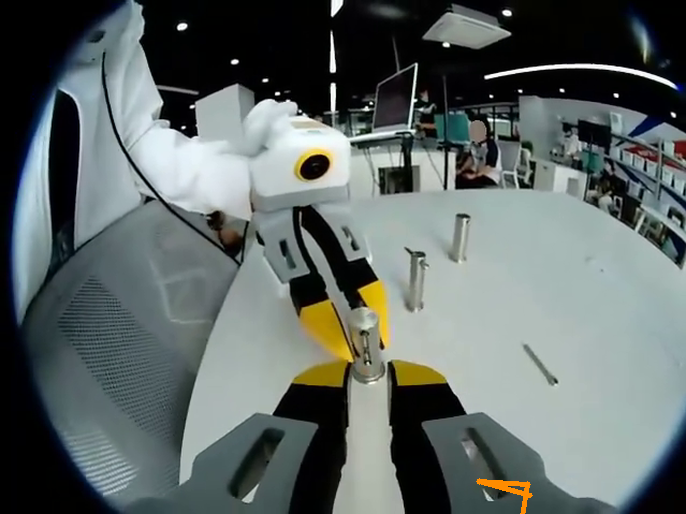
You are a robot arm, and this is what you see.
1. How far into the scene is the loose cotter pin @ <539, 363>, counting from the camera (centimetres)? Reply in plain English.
About 12.6 centimeters from the camera.
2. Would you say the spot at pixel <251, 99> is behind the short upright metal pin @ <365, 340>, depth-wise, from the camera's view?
Yes
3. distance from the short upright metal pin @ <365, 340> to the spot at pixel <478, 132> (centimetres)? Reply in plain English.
Approximately 225.8 centimeters.
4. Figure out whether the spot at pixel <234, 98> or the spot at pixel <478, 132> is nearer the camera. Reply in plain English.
The spot at pixel <478, 132>, I think.
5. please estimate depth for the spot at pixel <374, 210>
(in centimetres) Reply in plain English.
The depth is 49.6 centimeters.
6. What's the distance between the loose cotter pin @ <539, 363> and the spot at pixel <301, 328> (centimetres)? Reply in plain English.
My estimate is 23.2 centimeters.
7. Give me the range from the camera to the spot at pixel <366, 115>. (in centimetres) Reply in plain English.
About 443.8 centimeters.
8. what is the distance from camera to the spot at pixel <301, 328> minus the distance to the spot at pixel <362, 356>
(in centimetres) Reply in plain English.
by 8.1 centimeters
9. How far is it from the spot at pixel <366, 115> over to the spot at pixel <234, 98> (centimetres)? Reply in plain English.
It's about 295.1 centimeters.
